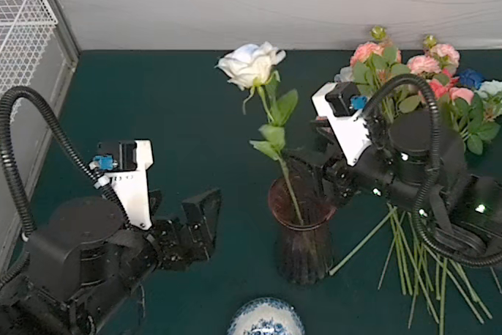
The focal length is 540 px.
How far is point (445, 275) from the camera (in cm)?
88.6
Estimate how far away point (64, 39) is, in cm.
121.4
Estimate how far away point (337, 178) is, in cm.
61.3
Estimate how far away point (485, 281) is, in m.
0.90
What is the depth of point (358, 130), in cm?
60.6
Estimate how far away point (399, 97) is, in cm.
108.2
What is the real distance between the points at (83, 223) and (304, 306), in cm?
51.7
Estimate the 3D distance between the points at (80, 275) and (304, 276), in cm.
47.0
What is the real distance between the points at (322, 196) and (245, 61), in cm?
19.4
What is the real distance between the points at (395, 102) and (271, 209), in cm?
42.5
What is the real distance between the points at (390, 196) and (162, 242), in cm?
25.1
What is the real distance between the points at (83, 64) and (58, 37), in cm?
8.4
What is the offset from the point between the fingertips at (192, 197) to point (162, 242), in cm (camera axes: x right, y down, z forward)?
-1.0, 2.8, -9.8
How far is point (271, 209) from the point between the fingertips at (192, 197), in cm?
13.2
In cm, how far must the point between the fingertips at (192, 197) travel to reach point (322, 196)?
15.8
